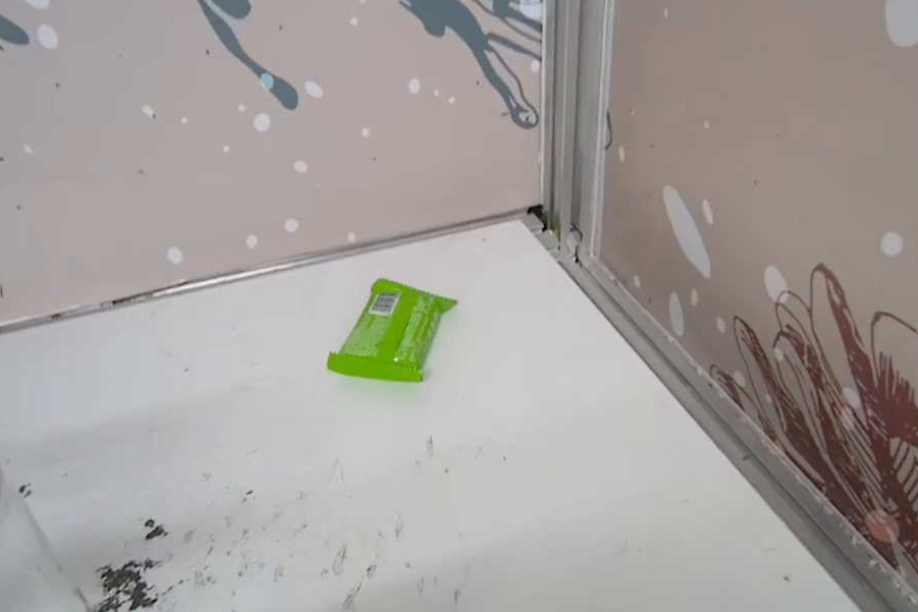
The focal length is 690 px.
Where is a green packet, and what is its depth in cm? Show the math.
Position in the image: (389, 343)
Edges: (357, 319), (428, 351)
Apparent span = √((428 - 357)² + (351 - 319)²) = 78 px
Actual span ≈ 4.8 cm
Depth = focal length × actual span / apparent span = 690 × 4.8 / 78 = 42.5 cm
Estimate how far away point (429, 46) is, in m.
0.47
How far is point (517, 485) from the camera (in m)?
0.34
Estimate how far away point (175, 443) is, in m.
0.35
